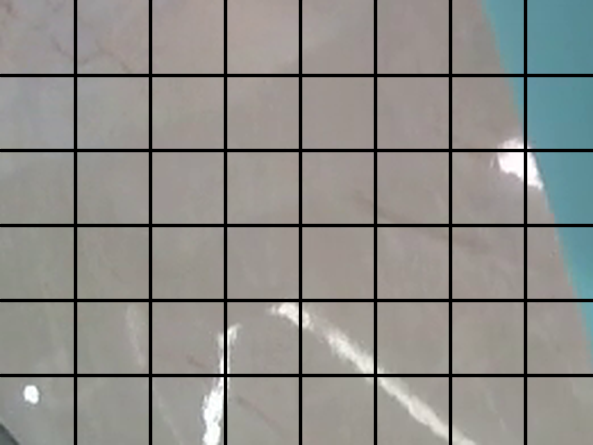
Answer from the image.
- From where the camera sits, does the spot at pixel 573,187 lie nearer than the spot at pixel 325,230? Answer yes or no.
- yes
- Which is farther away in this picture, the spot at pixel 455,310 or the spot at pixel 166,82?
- That would be the spot at pixel 166,82.
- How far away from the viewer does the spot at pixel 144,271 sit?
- The spot at pixel 144,271 sits about 21.5 cm away.
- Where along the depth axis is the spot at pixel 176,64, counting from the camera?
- Looks like 18.1 cm.
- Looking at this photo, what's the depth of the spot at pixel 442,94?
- It's 13.2 cm away.
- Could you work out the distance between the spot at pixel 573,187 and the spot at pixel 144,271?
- Estimated: 12.1 cm.
